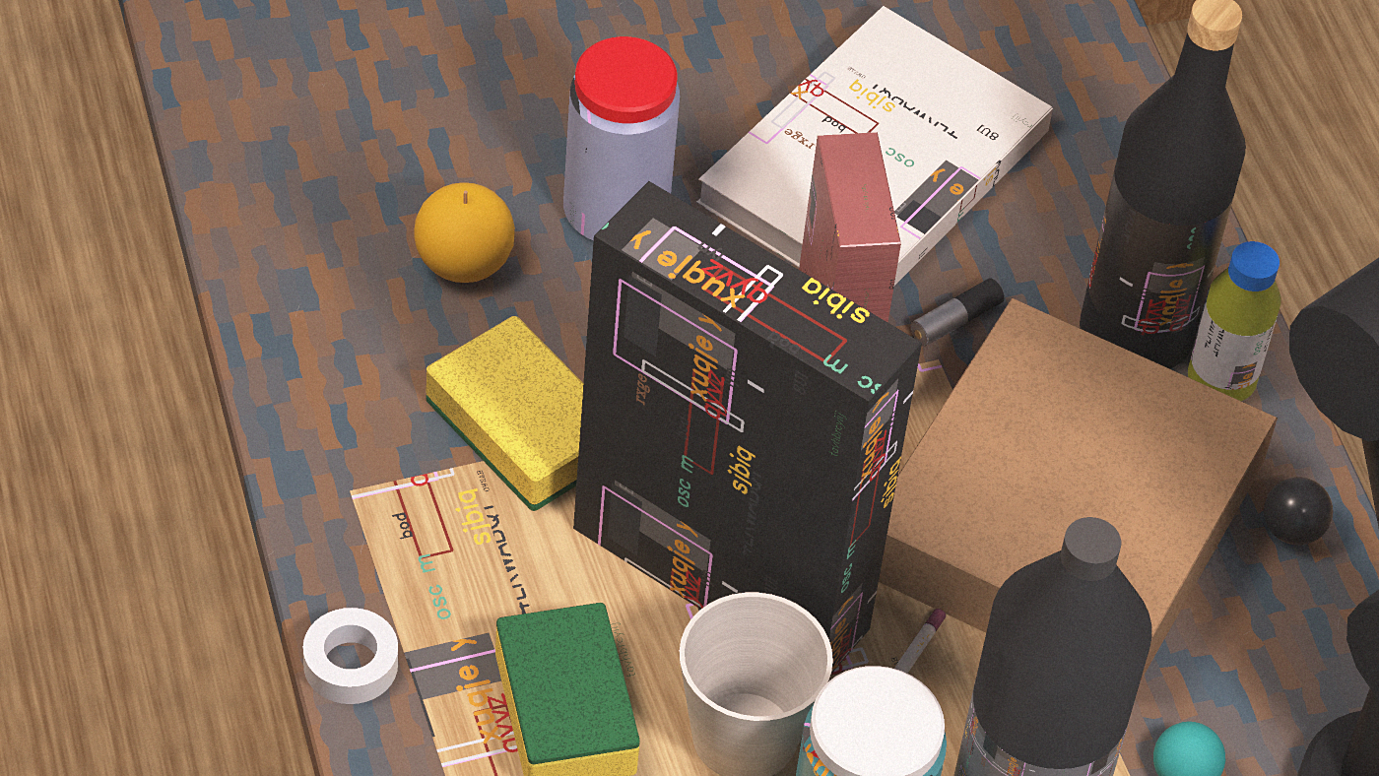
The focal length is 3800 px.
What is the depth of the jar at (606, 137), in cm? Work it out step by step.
Actual span ~ 6.9 cm
Edge pixels: (568, 135), (675, 142)
Span in pixels = sqrt((675 - 568)**2 + (142 - 135)**2) = 107 px
Depth = focal length * actual span / span in pixels = 3800 * 6.9 / 107 = 245.0 cm
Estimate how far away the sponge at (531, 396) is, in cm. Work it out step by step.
Actual span ~ 7.9 cm
Edge pixels: (474, 452), (565, 365)
Span in pixels = sqrt((565 - 474)**2 + (452 - 365)**2) = 126 px
Depth = focal length * actual span / span in pixels = 3800 * 7.9 / 126 = 238.3 cm
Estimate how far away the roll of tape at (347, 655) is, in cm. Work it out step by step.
Actual span ~ 5.6 cm
Edge pixels: (303, 655), (397, 655)
Span in pixels = 397 - 303 = 94 px
Depth = focal length * actual span / span in pixels = 3800 * 5.6 / 94 = 226.4 cm
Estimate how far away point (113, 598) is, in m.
3.08
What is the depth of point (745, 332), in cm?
210.9
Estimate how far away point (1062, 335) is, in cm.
241.6
